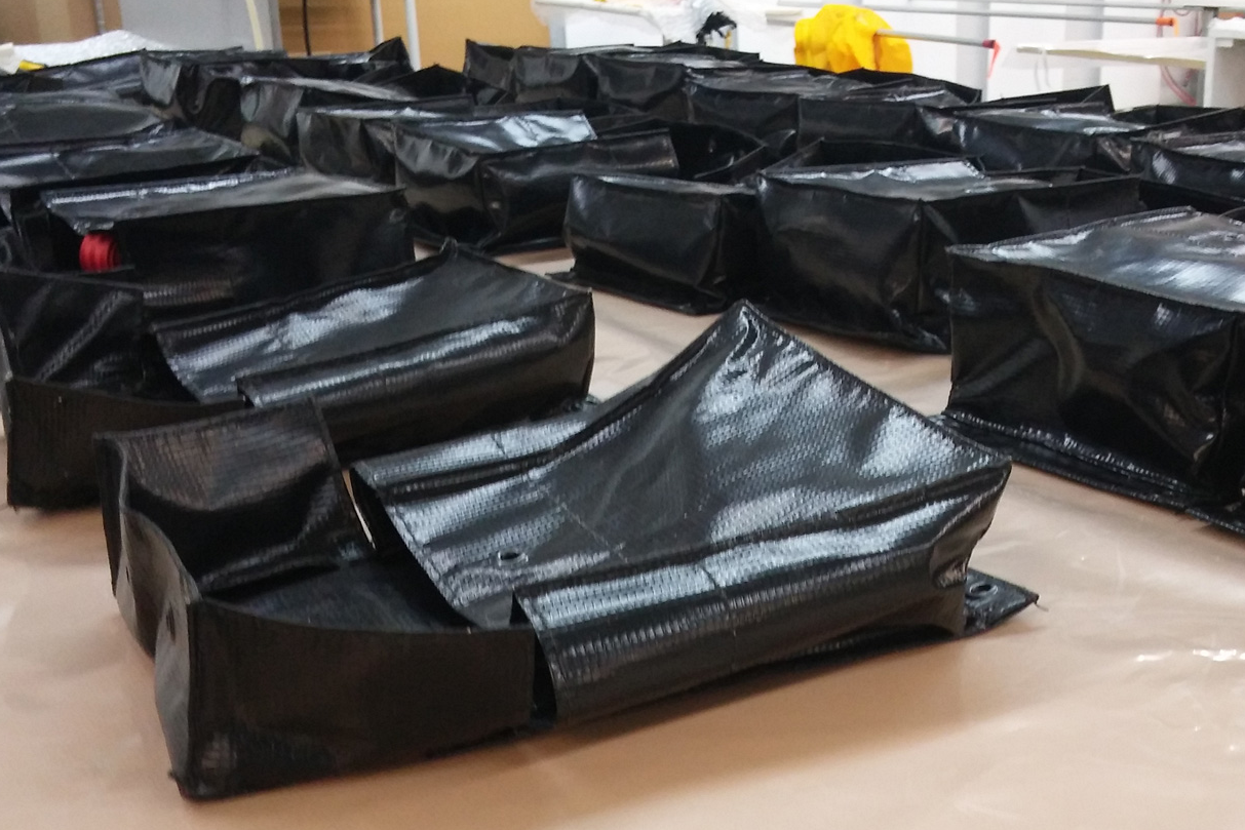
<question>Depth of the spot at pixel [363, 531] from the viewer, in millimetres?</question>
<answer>About 895 millimetres</answer>
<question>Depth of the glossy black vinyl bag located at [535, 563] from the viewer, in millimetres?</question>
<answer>About 848 millimetres</answer>
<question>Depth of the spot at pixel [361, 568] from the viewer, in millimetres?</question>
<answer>About 883 millimetres</answer>
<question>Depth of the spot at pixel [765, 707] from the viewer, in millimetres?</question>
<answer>About 847 millimetres</answer>
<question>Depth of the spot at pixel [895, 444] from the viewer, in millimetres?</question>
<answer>About 894 millimetres</answer>
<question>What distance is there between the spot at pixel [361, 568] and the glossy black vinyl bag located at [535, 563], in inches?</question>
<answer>About 3.5 inches</answer>
